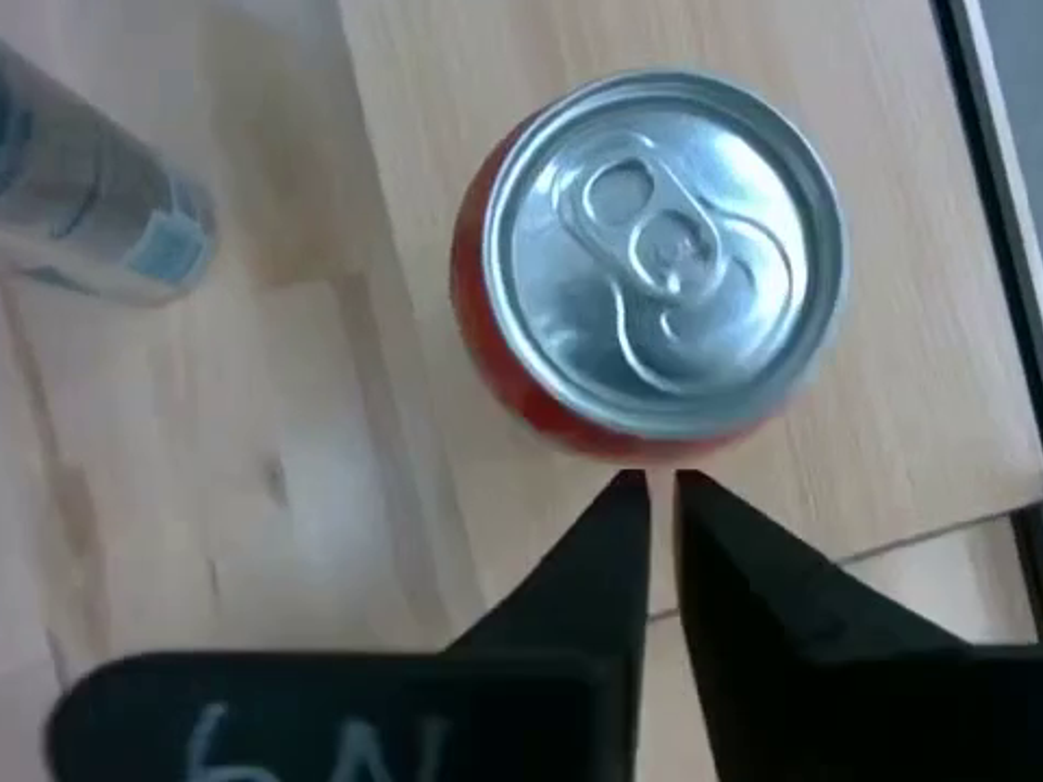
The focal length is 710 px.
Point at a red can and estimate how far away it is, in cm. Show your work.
Location: (655, 242)
Edge pixels: (535, 427), (760, 99)
Size in pixels = sqrt((760 - 535)**2 + (427 - 99)**2) = 398 px
Actual size ~ 6.1 cm
Distance = focal length * actual size / size in pixels = 710 * 6.1 / 398 = 10.9 cm
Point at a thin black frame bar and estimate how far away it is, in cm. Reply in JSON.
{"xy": [1002, 207], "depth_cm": 27.3}
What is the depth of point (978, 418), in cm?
24.0
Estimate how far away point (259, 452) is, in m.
0.252
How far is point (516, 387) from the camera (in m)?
0.105
